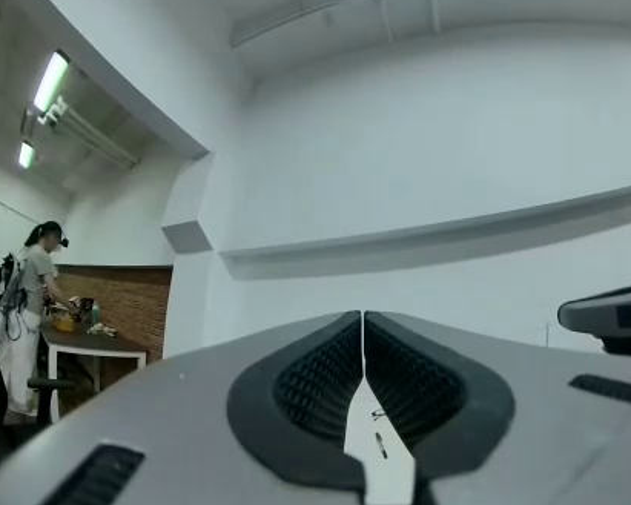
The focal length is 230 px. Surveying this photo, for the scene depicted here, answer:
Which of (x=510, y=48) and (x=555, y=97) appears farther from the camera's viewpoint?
(x=510, y=48)

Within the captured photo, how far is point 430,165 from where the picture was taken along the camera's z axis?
980mm

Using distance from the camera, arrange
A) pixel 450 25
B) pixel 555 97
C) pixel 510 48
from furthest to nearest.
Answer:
pixel 450 25 → pixel 510 48 → pixel 555 97

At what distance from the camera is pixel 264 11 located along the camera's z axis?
136.2 cm

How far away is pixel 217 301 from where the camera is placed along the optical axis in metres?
1.412

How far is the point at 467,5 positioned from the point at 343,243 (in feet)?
6.726

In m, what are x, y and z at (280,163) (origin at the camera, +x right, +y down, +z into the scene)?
(-0.241, -0.560, 1.424)

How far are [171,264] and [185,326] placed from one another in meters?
0.565

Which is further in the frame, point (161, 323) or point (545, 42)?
point (161, 323)

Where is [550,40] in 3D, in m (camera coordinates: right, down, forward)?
(1.716, -1.511, 0.693)

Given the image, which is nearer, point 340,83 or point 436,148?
point 436,148

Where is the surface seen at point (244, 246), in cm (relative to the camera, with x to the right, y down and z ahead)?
(-40.7, -2.8, 136.0)

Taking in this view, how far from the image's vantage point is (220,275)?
145.1 centimetres

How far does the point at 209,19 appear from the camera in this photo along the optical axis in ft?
4.216

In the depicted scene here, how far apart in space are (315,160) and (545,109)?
140.2 cm

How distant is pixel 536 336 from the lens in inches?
29.12

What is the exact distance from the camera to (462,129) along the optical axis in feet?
3.066

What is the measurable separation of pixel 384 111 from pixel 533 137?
0.871m

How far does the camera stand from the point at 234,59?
1614mm

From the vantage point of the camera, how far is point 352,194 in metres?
1.135

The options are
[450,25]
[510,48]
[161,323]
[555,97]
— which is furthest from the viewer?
[161,323]

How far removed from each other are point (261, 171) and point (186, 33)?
1.224 metres

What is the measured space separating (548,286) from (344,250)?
1028mm
